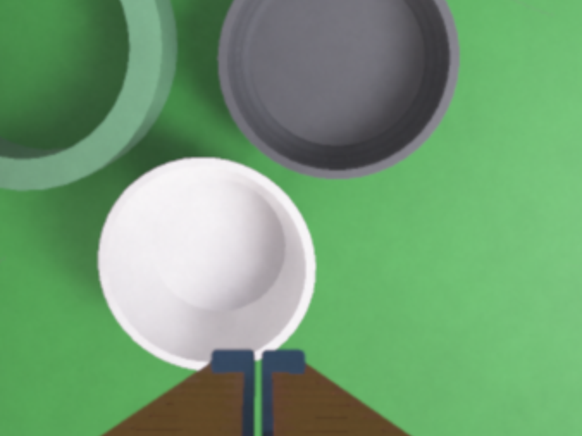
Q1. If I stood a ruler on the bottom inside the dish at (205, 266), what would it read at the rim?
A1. 2.6cm.

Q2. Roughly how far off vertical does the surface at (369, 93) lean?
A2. 90°.

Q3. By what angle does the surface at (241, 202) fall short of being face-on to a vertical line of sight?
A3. 0°.

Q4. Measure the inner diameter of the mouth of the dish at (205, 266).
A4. 6.5cm.

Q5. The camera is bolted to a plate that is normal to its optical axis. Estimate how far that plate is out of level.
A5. 13°.

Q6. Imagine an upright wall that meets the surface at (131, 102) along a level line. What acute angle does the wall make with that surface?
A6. 90°.

